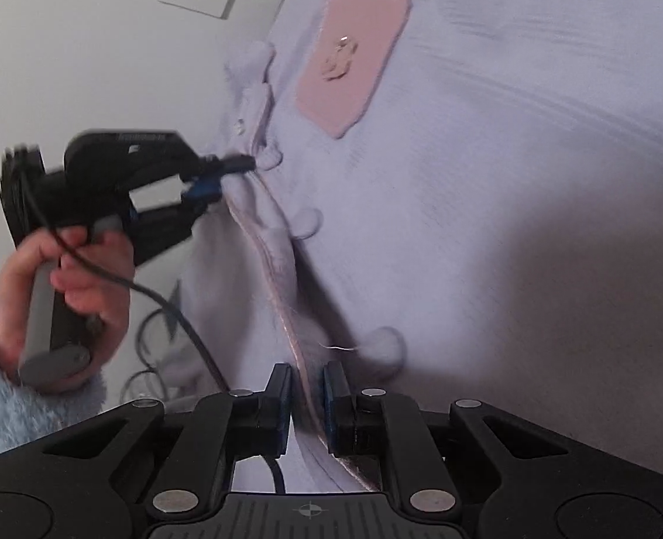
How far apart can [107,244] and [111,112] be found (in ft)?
1.156

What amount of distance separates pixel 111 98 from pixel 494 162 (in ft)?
1.691

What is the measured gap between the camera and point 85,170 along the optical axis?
22.8 centimetres

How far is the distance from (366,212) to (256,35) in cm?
40.9

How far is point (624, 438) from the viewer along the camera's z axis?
0.263 ft

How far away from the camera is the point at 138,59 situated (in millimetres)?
468

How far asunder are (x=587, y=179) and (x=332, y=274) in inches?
5.22

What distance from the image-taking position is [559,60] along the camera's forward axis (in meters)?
0.112

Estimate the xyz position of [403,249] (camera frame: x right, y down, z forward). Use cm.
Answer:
(2.8, -0.8, 17.0)

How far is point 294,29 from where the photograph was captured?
339mm

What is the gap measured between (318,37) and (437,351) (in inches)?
9.56

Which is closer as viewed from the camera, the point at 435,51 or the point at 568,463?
the point at 568,463

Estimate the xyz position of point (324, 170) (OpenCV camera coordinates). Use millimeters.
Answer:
(-4, -55, 242)

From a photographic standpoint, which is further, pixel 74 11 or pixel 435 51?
pixel 74 11

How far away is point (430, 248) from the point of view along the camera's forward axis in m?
0.156

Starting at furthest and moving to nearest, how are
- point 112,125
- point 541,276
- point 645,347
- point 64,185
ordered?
point 112,125 → point 64,185 → point 541,276 → point 645,347

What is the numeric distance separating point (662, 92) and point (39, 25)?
59.9 cm

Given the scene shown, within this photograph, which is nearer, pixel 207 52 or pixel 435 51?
pixel 435 51

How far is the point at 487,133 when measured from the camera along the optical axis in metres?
0.138

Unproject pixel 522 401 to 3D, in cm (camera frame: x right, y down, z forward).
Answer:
(5.2, 3.6, 10.9)

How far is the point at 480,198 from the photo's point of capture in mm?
138

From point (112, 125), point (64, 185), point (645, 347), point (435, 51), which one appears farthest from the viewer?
point (112, 125)

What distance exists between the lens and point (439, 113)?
0.163m
